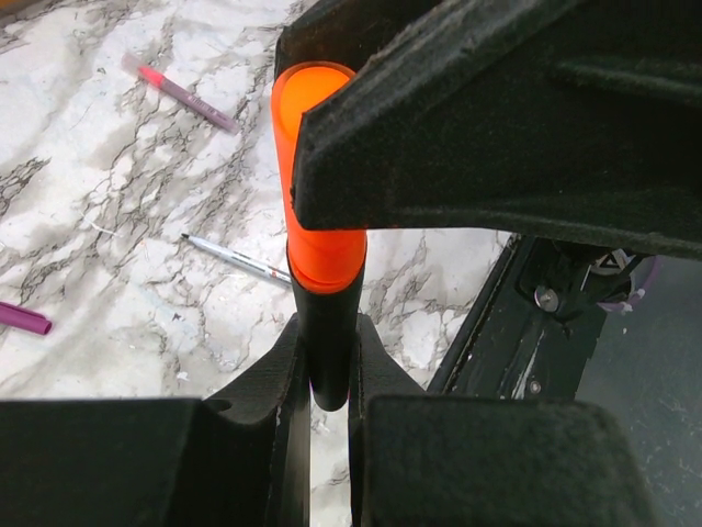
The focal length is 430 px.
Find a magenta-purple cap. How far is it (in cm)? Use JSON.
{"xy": [13, 315], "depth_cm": 30.1}
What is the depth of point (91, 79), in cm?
38.8
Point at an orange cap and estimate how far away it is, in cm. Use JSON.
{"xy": [325, 258], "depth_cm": 8.0}
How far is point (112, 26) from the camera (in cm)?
41.3
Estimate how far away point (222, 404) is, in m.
0.074
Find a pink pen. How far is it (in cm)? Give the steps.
Pixel: (133, 65)
Edge pixels: (122, 58), (235, 130)
Span in pixels = √((235 - 122)² + (130 - 58)²) = 134 px
Real span ≈ 12.6 cm
Distance = focal length × real span / span in pixels = 430 × 12.6 / 134 = 40.4 cm
